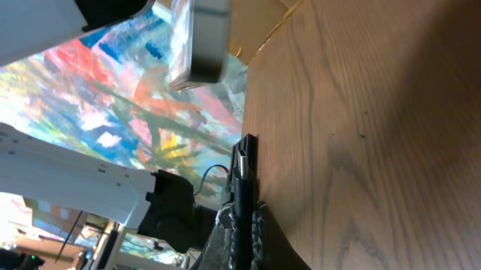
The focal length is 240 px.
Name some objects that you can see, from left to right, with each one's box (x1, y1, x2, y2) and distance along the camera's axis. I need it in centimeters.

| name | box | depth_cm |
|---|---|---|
| colorful abstract painting | [0, 4, 247, 188] | 98.8 |
| brown cardboard box | [157, 0, 297, 63] | 69.8 |

